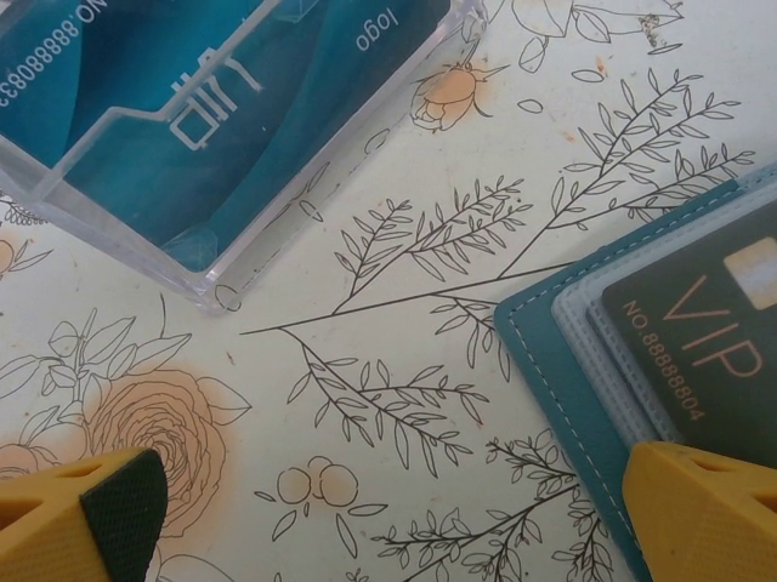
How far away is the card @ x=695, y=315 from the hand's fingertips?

Around 6.6 centimeters to the card @ x=695, y=315.

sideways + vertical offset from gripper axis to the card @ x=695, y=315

It's 5.8 centimeters right and 2.8 centimeters up.

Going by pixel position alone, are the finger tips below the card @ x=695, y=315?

Yes.

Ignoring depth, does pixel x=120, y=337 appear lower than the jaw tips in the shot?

No.

